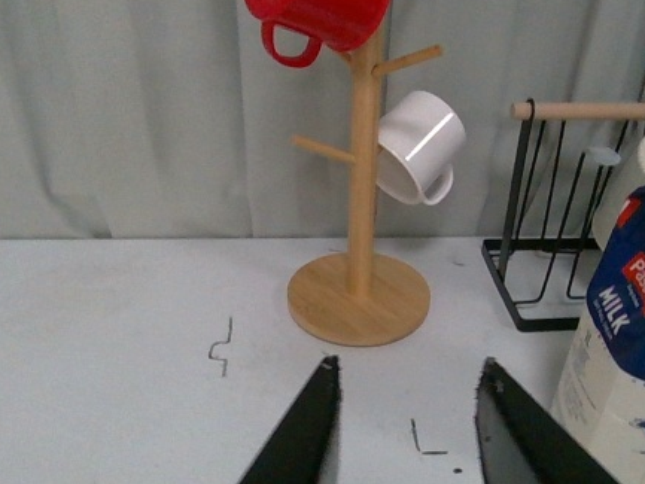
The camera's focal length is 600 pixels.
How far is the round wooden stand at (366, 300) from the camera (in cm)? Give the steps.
Actual size: about 12.3 cm
Edges: (288, 300), (429, 300)
Size in the image = 429 - 288 = 141 px
Depth = focal length * actual size / size in the image = 600 * 12.3 / 141 = 52.3 cm
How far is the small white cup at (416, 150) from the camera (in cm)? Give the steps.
Actual size: about 9.1 cm
Edges: (402, 202), (432, 94)
Size in the image = sqrt((432 - 402)^2 + (202 - 94)^2) = 112 px
Depth = focal length * actual size / size in the image = 600 * 9.1 / 112 = 48.8 cm
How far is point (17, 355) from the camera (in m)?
0.471
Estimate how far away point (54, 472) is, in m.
0.380
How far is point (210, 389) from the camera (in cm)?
44.3
